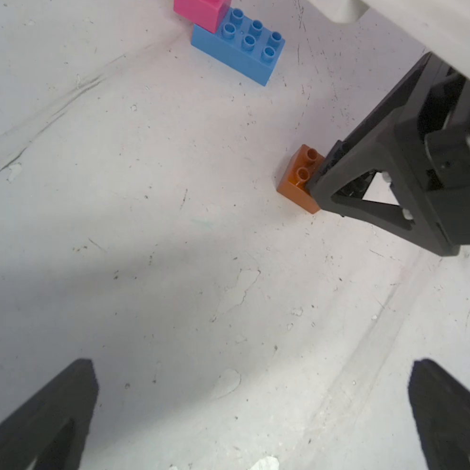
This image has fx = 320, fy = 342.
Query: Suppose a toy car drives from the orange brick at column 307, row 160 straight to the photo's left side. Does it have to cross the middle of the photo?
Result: Yes
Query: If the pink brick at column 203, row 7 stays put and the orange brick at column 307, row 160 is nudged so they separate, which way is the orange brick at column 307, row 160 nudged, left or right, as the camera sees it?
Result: Right
